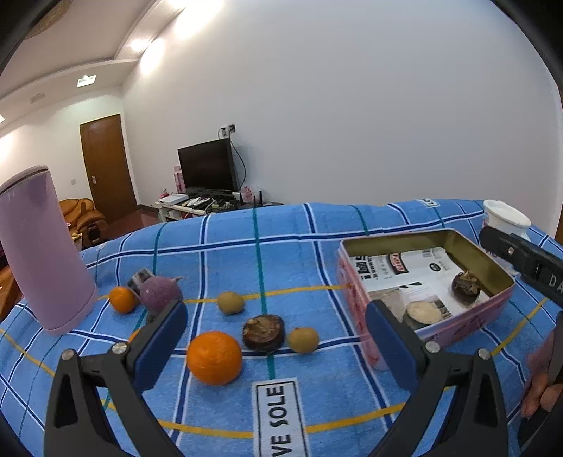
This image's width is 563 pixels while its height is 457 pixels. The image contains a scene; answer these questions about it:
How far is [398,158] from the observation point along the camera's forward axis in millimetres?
1005

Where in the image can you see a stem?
[178,279]

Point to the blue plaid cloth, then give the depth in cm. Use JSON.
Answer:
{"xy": [282, 246], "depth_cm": 29.0}

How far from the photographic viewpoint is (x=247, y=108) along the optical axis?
143.0cm

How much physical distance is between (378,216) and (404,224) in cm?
4.4

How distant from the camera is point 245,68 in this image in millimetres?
1265

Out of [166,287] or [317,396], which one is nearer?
[317,396]

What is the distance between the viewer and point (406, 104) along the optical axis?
830mm

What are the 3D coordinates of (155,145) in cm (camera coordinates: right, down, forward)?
(-169.7, -135.0, 247.3)

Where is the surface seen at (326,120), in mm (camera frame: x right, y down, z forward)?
(314, -746, 1155)

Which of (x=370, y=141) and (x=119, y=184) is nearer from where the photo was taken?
(x=370, y=141)

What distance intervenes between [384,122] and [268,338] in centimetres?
124.5

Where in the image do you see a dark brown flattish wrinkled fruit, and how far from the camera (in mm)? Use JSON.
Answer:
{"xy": [263, 332], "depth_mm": 177}

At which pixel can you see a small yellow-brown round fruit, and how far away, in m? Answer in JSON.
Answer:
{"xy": [303, 339], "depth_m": 0.168}

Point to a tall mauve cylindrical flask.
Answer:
(42,246)

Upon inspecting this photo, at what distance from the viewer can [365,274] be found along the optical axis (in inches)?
10.01

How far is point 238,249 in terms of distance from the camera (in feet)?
0.953

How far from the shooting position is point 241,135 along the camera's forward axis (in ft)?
5.189

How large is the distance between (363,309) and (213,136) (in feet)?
6.573

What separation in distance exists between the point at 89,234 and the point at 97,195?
129.6cm

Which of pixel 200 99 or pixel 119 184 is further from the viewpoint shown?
pixel 119 184

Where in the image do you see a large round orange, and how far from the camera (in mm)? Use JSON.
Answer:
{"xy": [215, 358], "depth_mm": 142}

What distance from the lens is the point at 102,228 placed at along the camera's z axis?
236.2 centimetres
